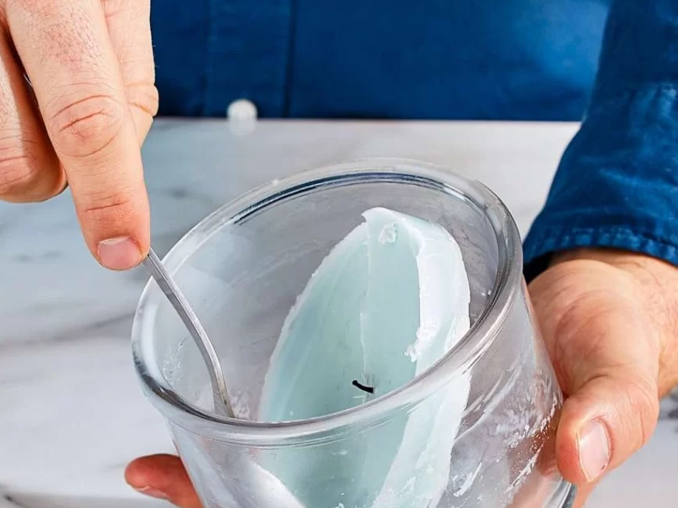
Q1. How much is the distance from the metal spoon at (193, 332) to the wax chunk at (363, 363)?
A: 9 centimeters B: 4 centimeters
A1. B: 4 centimeters

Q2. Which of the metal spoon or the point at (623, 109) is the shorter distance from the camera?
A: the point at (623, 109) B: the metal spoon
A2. B: the metal spoon

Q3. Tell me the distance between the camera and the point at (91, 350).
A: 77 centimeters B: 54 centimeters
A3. B: 54 centimeters

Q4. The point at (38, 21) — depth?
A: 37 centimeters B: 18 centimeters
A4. A: 37 centimeters

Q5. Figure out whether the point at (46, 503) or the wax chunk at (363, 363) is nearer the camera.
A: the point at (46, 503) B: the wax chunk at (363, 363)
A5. B: the wax chunk at (363, 363)

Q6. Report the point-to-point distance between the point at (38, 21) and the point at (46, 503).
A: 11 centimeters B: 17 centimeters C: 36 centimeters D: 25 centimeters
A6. B: 17 centimeters

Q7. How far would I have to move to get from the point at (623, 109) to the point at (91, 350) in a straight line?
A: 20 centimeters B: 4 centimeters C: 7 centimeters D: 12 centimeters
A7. A: 20 centimeters

